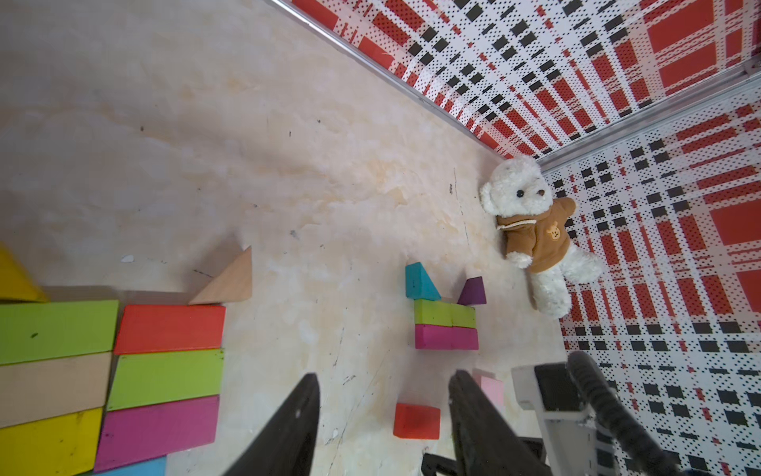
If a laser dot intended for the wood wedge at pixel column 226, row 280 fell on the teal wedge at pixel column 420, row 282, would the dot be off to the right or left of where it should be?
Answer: Right
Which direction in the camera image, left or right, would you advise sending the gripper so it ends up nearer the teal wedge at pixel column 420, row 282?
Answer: Right
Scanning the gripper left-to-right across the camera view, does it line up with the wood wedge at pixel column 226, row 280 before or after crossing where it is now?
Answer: Before
